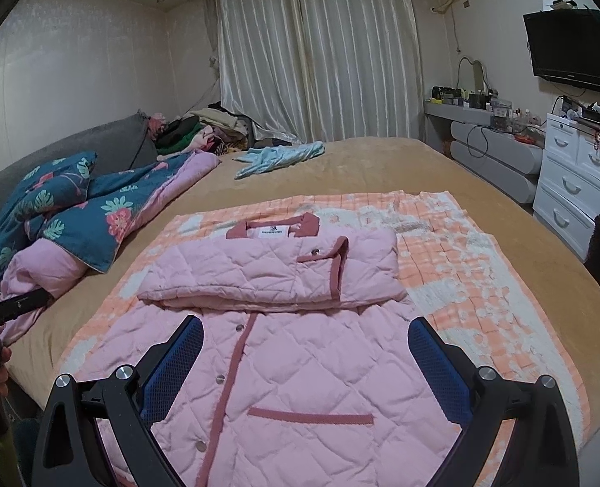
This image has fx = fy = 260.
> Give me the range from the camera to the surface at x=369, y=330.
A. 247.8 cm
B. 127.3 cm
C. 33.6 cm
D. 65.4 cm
C.
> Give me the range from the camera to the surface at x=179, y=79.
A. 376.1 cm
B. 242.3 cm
B.
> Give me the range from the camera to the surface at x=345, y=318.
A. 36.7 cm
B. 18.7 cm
A.
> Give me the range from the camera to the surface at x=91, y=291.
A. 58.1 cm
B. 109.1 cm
A.
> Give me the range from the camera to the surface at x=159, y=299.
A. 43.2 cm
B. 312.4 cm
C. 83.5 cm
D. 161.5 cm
A.
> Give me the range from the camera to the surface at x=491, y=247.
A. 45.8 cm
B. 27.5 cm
A.
